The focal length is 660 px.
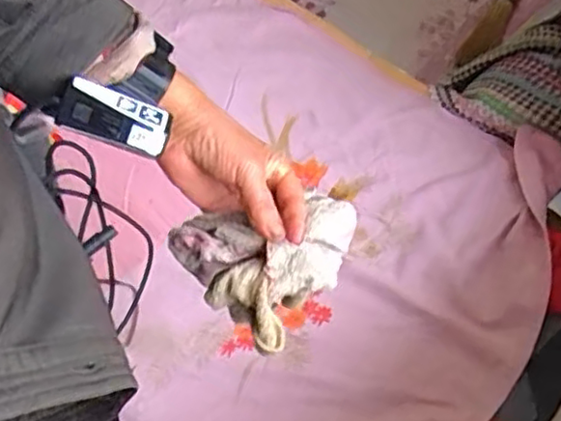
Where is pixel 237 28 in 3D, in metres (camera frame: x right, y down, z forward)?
(-0.069, -0.289, 1.047)

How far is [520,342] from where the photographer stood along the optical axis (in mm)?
751

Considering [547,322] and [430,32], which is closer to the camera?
[547,322]

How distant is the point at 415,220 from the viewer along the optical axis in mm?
846

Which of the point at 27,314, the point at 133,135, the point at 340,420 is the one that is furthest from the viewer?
the point at 340,420

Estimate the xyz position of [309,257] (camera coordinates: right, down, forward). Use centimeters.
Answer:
(2.1, 3.4, 48.0)

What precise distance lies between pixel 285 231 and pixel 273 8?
67.2cm

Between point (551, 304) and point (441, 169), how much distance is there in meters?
0.223

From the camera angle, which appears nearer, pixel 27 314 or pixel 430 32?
pixel 27 314

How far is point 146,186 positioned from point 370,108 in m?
0.339

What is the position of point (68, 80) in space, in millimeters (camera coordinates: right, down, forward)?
(-132, -81, 417)

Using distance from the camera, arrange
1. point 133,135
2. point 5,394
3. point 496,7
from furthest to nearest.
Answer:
point 496,7 → point 133,135 → point 5,394

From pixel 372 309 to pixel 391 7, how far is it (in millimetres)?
867

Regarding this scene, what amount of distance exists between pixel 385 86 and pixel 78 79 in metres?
0.662

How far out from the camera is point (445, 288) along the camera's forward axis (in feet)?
2.642

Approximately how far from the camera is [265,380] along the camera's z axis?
77.8 cm

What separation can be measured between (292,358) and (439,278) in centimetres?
20.9

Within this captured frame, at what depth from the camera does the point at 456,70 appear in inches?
41.17

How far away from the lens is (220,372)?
0.790 metres

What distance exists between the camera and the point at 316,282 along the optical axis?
0.481m

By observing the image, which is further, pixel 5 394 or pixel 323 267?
pixel 323 267

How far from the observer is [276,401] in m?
0.768

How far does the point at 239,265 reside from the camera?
48.8cm
